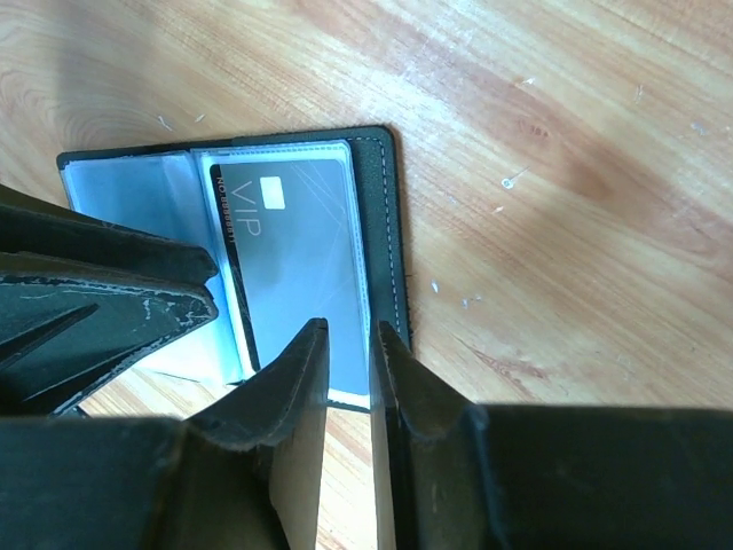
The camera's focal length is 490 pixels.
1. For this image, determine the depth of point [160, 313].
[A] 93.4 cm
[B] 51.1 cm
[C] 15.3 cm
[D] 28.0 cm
C
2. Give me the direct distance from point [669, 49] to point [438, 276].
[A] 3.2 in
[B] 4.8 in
A
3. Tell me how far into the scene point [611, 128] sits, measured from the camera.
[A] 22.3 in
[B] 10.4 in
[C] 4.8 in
C
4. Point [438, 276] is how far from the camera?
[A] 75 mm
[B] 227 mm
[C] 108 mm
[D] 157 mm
D
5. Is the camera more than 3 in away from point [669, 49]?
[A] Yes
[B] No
A
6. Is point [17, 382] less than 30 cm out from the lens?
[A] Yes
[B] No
A
